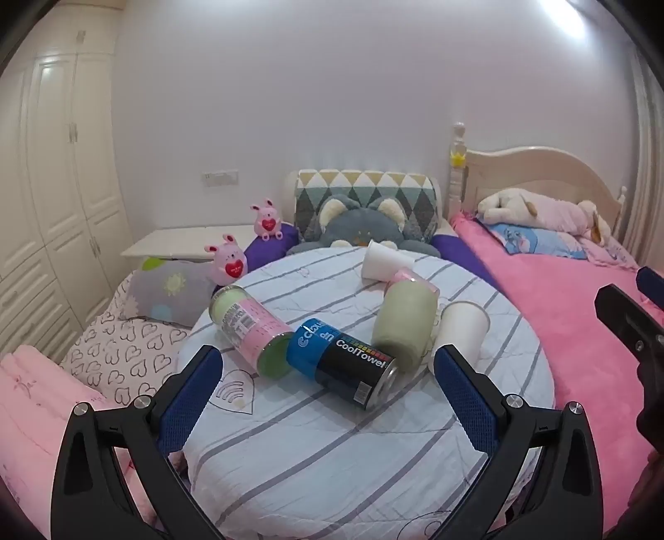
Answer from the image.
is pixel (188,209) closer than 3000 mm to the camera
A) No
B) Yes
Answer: B
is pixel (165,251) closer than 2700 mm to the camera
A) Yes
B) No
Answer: A
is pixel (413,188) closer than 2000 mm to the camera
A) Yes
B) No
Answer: A
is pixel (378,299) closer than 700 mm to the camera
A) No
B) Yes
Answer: B
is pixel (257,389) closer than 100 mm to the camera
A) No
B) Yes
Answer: A
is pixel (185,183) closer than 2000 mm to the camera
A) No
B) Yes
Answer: B
